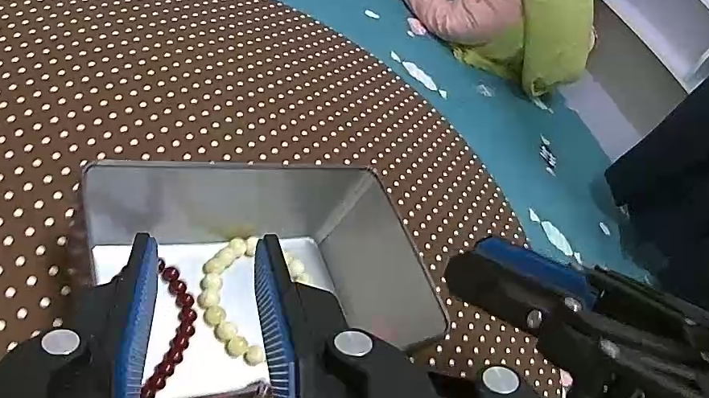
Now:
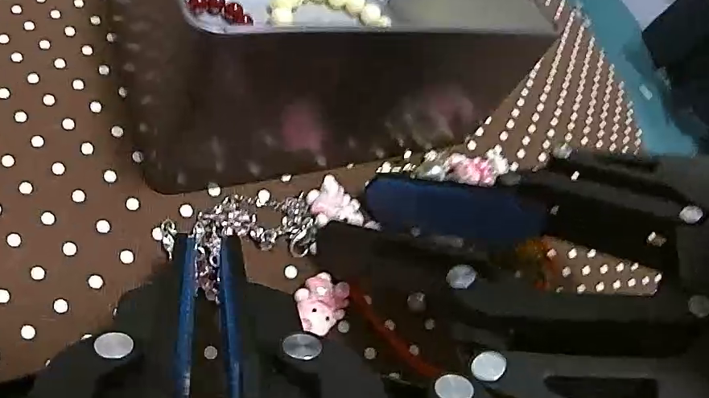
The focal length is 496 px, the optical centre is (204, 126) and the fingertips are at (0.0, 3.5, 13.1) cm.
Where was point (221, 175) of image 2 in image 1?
out of view
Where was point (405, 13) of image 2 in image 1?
[334, 262]
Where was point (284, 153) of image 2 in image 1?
out of view
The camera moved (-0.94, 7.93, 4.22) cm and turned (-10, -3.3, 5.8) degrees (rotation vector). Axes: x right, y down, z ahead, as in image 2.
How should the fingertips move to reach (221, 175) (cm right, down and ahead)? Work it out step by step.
Match in image 1: out of view, so can't triangulate
Depth ≈ 15.1 cm
Right of the camera = (x - centre x) × depth / focal length = (221 - 204) × 15.1 / 496 = 0.5 cm
Down from the camera = (y - centre y) × depth / focal length = (175 - 126) × 15.1 / 496 = 1.5 cm
Offset = (right, down, depth) - fingertips = (0.5, 1.5, 15.1) - (0.0, 3.5, 13.1) = (0.5, -2.0, 2.0) cm
Between the fingers? no
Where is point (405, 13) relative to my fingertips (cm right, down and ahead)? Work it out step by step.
Match in image 1: (334, 262)
Lens distortion: too large to triangulate
Depth ≈ 23.1 cm
Right of the camera ≈ 10.1 cm
Down from the camera ≈ -5.7 cm
Offset = (right, down, depth) - fingertips = (10.1, -5.7, 23.1) - (0.0, 3.5, 13.1) = (10.1, -9.2, 10.0) cm
Between the fingers? no
